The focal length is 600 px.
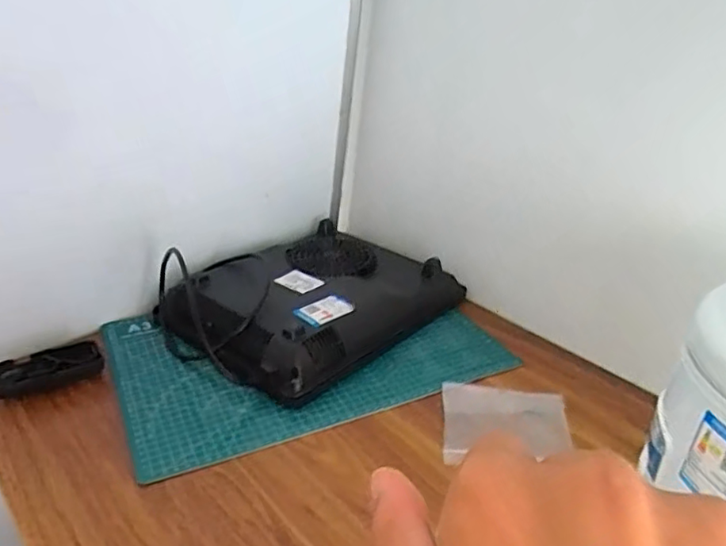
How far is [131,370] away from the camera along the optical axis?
0.696 meters

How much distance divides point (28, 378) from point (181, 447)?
0.202m

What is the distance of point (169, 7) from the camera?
1.789 feet

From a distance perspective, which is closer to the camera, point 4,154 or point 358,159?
point 358,159

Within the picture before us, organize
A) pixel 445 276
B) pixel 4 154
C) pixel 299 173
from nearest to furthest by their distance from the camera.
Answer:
1. pixel 445 276
2. pixel 299 173
3. pixel 4 154

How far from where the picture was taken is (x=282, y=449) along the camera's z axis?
1.957ft

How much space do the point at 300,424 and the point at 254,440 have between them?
1.96 inches

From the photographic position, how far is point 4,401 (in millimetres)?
629

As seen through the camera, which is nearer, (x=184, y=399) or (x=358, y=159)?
(x=184, y=399)

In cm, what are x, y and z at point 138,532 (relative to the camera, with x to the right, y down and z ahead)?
(-18.9, 21.8, 50.8)

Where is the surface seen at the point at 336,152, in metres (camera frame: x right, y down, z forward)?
(-0.042, -0.189, 0.953)

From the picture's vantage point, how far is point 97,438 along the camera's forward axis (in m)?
0.601

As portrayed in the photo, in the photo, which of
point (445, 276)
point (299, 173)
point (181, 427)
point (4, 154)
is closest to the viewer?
point (181, 427)

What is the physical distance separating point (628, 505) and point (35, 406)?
2.160ft

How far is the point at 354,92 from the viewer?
893 millimetres

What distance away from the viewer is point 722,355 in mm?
421

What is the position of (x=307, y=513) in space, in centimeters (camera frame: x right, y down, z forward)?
(-4.8, 20.6, 52.1)

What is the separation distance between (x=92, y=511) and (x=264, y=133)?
20.70 inches

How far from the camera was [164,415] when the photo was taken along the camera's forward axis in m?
0.630

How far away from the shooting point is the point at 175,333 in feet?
2.498

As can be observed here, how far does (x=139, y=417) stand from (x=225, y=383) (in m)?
0.097

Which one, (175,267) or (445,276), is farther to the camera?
(445,276)

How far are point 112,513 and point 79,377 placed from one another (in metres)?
0.192
